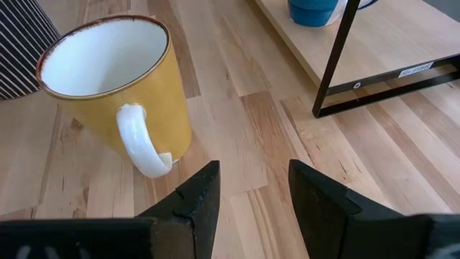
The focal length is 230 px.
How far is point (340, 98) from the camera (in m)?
0.274
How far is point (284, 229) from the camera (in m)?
0.197
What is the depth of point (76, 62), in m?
0.184
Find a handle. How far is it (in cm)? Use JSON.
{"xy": [154, 162], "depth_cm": 14.7}
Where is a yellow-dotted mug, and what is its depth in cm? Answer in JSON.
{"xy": [108, 68], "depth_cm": 20.6}
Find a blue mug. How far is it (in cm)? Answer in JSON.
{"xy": [313, 13], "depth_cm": 27.0}
